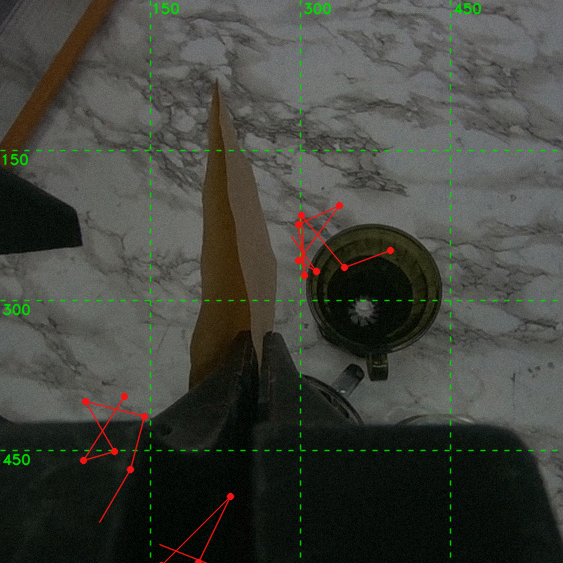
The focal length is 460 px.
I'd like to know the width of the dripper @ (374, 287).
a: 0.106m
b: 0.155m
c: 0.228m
a: 0.106m
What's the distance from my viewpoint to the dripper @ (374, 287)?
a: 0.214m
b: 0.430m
b: 0.430m
